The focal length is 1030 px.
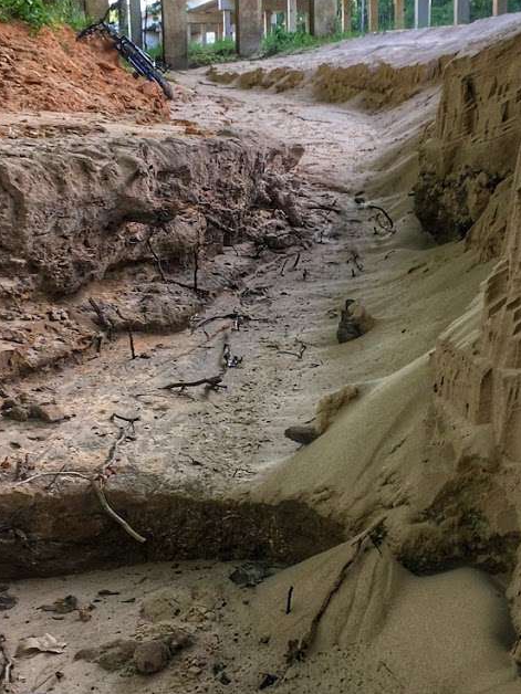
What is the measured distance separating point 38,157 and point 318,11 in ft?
39.7

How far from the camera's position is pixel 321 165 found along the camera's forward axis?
32.4ft

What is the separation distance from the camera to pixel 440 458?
4.54 metres

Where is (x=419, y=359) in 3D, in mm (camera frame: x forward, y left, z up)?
(5548, -859, -66)

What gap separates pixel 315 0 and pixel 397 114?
27.4 feet

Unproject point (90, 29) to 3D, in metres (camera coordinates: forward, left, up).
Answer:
(12.16, 2.03, 3.79)

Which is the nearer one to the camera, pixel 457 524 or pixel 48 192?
pixel 457 524

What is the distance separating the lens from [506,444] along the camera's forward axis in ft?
13.6

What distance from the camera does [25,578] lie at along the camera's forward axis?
5503mm

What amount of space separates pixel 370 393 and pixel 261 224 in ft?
11.1

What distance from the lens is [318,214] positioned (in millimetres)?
8995

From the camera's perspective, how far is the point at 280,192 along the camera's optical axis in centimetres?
902

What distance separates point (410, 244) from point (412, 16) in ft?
161

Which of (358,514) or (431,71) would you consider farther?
(431,71)

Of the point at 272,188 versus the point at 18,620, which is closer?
the point at 18,620

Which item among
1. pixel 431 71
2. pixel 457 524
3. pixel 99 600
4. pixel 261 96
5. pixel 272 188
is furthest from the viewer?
pixel 261 96

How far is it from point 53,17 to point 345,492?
25.0 feet

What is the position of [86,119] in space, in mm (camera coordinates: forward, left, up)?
(8879, 1502, 1971)

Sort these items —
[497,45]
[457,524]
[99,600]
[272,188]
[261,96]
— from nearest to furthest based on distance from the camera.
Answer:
[457,524], [99,600], [497,45], [272,188], [261,96]

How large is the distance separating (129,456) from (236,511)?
0.73 m

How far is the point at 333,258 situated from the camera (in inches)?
328

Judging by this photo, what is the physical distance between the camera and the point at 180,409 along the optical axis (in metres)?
6.32

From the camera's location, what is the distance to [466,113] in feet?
24.3
